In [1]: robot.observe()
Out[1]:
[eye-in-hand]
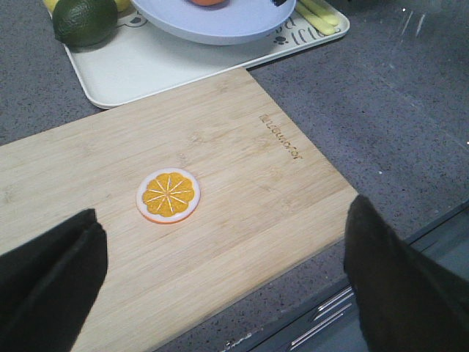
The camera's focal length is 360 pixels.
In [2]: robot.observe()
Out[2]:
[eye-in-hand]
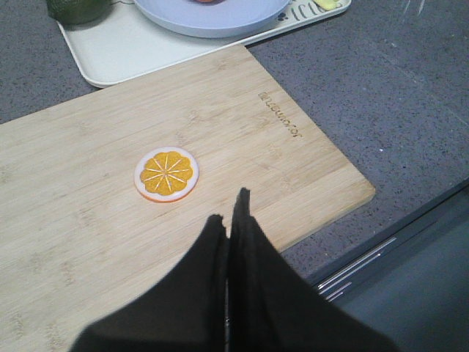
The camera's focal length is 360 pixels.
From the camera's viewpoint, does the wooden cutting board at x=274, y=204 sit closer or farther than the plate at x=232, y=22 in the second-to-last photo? closer
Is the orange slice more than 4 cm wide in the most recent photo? yep
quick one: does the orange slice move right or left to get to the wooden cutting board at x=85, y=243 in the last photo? left
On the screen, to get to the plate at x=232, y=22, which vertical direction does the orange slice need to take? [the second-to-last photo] up
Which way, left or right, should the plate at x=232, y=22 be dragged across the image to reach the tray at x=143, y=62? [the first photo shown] left
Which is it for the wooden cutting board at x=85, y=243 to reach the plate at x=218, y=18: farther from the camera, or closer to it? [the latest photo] farther
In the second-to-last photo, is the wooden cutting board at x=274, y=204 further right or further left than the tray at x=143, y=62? right
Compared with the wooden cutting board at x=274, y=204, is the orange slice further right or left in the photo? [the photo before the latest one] left
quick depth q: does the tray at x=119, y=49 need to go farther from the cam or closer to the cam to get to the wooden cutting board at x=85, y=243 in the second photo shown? closer
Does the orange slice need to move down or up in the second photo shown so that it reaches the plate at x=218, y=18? up
